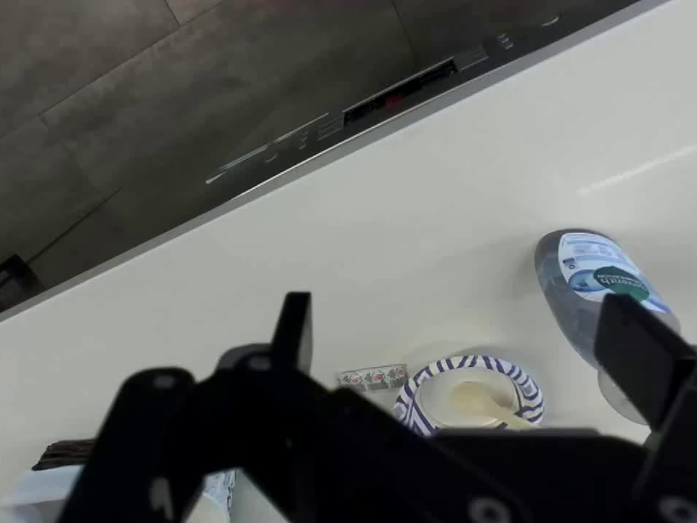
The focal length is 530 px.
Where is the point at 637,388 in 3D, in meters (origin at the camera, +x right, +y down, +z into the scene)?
(0.075, 0.033, 0.138)

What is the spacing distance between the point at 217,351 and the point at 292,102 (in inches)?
35.00

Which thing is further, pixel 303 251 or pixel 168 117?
pixel 168 117

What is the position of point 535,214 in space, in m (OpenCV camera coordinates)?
(0.165, -0.041, 0.468)

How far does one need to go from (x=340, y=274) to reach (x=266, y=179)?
0.12 meters

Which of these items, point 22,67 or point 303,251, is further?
point 22,67

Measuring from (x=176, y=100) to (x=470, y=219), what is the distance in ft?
3.58

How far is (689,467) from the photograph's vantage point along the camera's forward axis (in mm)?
76

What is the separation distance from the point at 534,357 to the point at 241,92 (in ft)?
3.41

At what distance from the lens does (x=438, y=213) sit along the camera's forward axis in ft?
1.57

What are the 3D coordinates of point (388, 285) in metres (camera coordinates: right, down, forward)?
(0.039, 0.024, 0.520)

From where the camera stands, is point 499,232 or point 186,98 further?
point 186,98

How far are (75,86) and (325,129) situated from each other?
109.4cm

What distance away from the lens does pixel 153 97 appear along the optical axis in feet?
4.43

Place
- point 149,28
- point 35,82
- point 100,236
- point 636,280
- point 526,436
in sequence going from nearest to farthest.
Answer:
1. point 526,436
2. point 636,280
3. point 149,28
4. point 35,82
5. point 100,236

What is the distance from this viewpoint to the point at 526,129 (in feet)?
1.42

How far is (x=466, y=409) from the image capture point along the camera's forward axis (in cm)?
56.8

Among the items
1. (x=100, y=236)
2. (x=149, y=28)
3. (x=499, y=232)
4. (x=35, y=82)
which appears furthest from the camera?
(x=100, y=236)

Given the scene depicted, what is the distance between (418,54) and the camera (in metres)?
1.24

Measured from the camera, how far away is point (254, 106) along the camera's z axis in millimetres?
1335

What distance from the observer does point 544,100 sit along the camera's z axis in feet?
1.38

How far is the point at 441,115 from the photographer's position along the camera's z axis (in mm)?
436

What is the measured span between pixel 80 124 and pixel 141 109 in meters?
0.18
